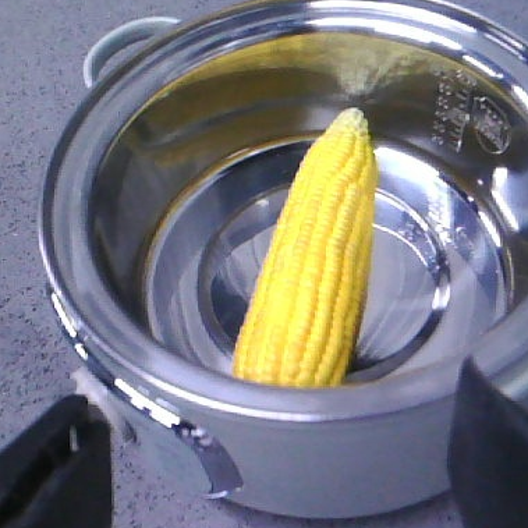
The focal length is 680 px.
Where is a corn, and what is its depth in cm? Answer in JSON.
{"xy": [298, 333], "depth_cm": 28.8}
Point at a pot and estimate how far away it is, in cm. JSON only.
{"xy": [180, 149], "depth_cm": 36.8}
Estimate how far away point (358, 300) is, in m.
0.313
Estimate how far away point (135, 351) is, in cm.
24.9
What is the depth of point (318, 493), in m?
0.276
